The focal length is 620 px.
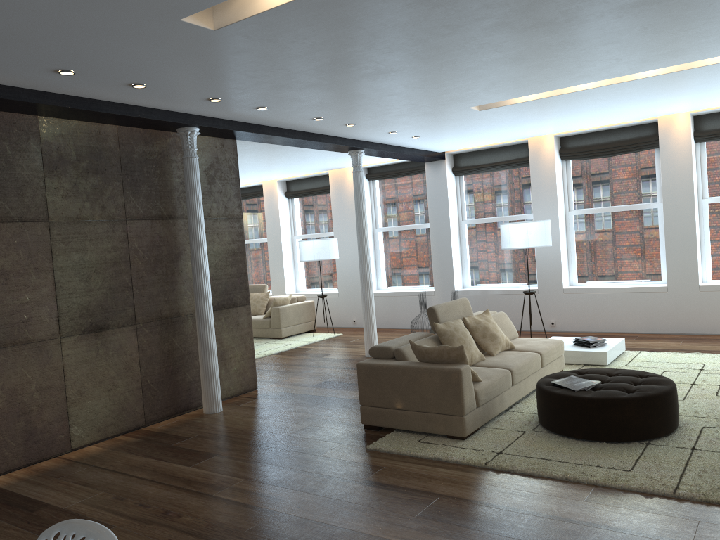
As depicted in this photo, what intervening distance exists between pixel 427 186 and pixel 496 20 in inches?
262

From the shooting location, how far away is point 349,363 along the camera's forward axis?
8396 mm

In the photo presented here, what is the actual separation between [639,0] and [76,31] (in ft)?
11.3

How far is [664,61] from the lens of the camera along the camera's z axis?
5.48m

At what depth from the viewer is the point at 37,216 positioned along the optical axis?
5.25m

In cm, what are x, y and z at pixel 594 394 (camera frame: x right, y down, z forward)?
(175, 93, 466)

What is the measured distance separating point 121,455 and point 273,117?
3.60 m

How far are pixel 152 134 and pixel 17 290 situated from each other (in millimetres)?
2020

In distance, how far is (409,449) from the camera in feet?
15.6

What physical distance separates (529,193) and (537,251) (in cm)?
103

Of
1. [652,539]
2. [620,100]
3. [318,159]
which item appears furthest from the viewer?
[318,159]

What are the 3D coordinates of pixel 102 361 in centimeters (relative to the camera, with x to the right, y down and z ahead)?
(-235, 83, 569)

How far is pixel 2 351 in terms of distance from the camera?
16.3 ft

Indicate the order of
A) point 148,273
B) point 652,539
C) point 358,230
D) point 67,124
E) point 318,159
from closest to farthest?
point 652,539 < point 67,124 < point 148,273 < point 358,230 < point 318,159

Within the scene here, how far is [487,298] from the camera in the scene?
10254 mm

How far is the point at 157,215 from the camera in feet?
20.5

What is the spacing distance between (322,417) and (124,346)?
1986 millimetres

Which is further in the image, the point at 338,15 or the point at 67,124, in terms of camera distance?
the point at 67,124

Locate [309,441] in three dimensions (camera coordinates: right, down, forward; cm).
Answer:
(-42, 143, 519)

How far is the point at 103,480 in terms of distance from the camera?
4649 millimetres

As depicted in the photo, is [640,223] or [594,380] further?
[640,223]

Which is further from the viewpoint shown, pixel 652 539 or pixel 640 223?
pixel 640 223

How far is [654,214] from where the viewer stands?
902cm
